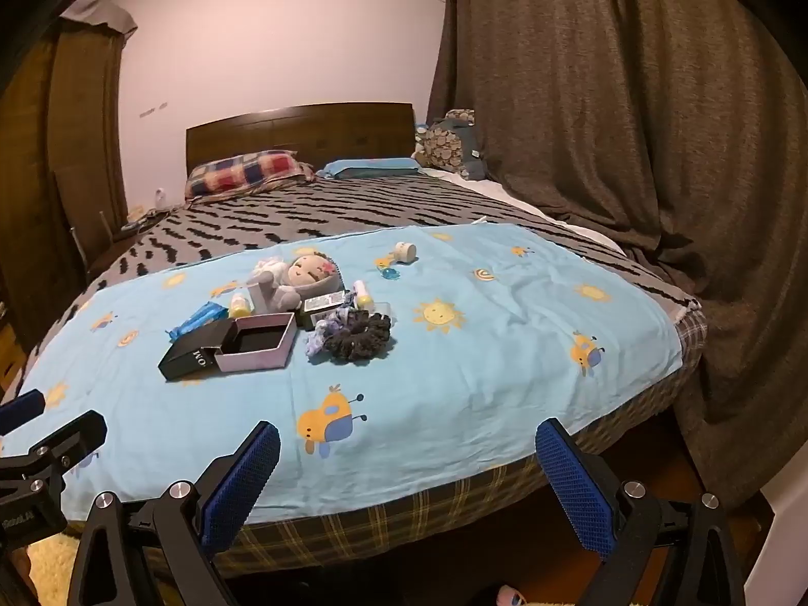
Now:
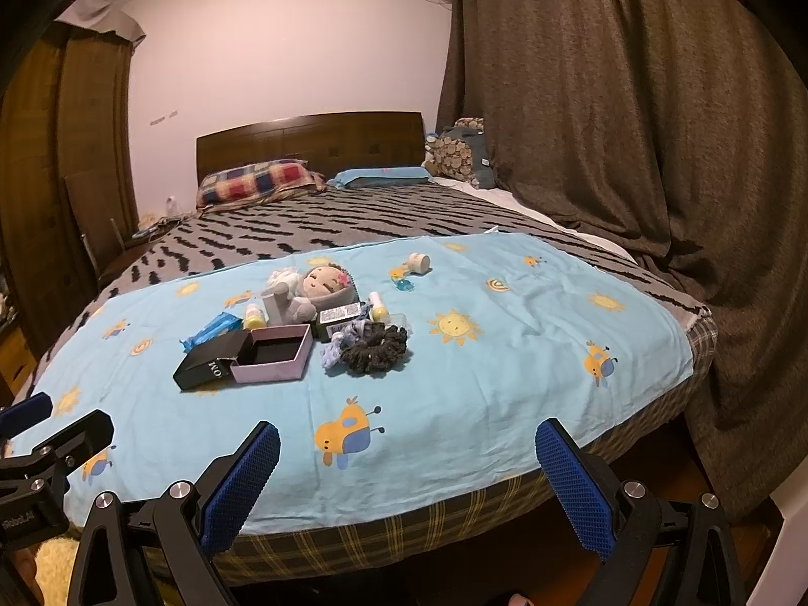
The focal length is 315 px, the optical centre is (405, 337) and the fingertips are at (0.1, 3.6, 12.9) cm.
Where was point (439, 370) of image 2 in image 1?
[422, 358]
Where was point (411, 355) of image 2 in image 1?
[395, 343]
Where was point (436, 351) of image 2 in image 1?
[419, 339]
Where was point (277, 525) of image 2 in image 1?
[260, 515]
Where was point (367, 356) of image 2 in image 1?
[350, 343]
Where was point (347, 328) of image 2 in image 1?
[331, 316]
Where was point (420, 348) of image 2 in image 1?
[404, 336]
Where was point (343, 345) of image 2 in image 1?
[327, 333]
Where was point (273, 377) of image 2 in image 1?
[257, 366]
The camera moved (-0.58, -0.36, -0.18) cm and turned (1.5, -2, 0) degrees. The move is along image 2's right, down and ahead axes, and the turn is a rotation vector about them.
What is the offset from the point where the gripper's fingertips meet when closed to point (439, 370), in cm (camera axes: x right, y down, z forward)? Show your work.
Match in image 1: (422, 358)
Lens distortion: small
Without the rotation = (422, 358) rotated by (-1.5, 2, 0) degrees = (433, 366)
Shift in x = 433 − 439 = -6 px, too small to triangulate
Estimated depth ≈ 30.8 cm
Right of the camera = (x − centre x) × depth ÷ focal length = (439 − 405) × 30.8 ÷ 315 = 3.3 cm
Down from the camera = (y − centre y) × depth ÷ focal length = (370 − 337) × 30.8 ÷ 315 = 3.2 cm
From the fingertips = (right, down, depth) − fingertips = (3.3, 3.2, 30.8) − (0.1, 3.6, 12.9) = (3.2, -0.4, 17.9) cm
Would closing now pinch that exact spot? no
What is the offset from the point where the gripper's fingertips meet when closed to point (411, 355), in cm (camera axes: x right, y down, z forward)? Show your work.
Match in image 1: (395, 343)
Lens distortion: small
Without the rotation = (395, 343) rotated by (-1.5, 2, 0) degrees = (406, 351)
Shift in x = 406 − 411 = -5 px, too small to triangulate
Estimated depth ≈ 33.0 cm
Right of the camera = (x − centre x) × depth ÷ focal length = (411 − 405) × 33.0 ÷ 315 = 0.6 cm
Down from the camera = (y − centre y) × depth ÷ focal length = (355 − 337) × 33.0 ÷ 315 = 1.9 cm
From the fingertips = (right, down, depth) − fingertips = (0.6, 1.9, 33.0) − (0.1, 3.6, 12.9) = (0.5, -1.7, 20.1) cm
Would closing now pinch that exact spot? no
